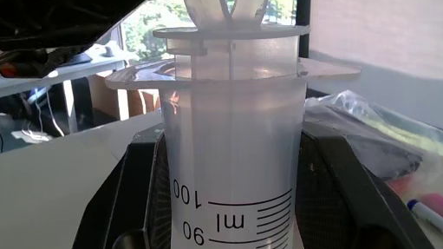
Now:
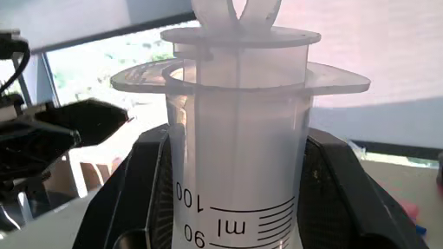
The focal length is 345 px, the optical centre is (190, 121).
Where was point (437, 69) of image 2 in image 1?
out of view
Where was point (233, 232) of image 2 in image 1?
moved
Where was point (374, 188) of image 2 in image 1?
on the gripper
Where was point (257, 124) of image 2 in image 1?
moved
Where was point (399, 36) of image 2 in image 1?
out of view
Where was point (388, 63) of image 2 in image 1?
out of view
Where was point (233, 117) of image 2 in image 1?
moved
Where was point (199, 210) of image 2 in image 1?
moved
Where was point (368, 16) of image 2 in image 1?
out of view
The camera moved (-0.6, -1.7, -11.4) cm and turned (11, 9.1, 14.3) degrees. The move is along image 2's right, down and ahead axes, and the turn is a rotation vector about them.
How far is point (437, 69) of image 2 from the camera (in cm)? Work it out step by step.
Match in image 1: out of view, so can't triangulate
Depth by eye ~ 70.8 cm
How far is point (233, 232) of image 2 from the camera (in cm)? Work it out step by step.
Match in image 1: it moved, so can't triangulate
Depth by eye ~ 8.3 cm
